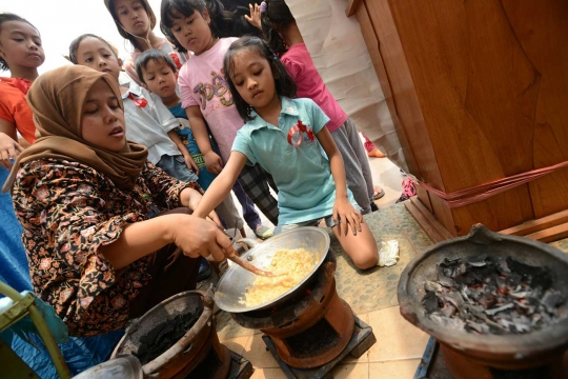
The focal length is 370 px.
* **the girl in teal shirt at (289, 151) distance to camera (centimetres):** 133.1
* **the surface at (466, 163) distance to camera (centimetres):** 90.2
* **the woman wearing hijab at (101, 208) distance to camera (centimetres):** 102.8
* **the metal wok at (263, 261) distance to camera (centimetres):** 105.4
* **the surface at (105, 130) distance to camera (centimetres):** 109.0
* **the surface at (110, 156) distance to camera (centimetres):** 111.8
